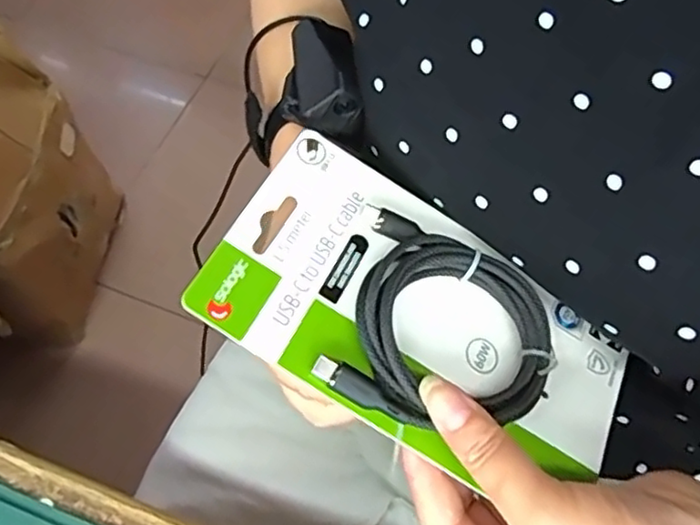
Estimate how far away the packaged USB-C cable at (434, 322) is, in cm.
26.8
